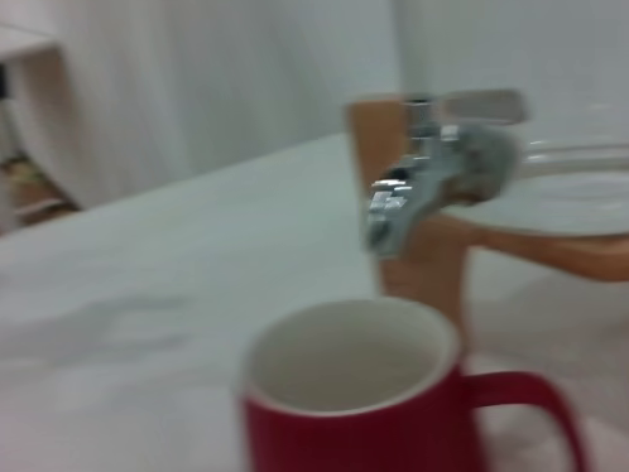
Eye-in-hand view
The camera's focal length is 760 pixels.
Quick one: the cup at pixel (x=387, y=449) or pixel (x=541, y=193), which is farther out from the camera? Pixel (x=541, y=193)
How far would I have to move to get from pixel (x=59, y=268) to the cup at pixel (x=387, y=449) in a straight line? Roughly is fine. About 434 millimeters
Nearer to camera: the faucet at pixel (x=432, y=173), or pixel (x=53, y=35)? The faucet at pixel (x=432, y=173)
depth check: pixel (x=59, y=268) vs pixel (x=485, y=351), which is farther Pixel (x=59, y=268)
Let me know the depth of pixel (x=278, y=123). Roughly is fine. About 1011 millimeters
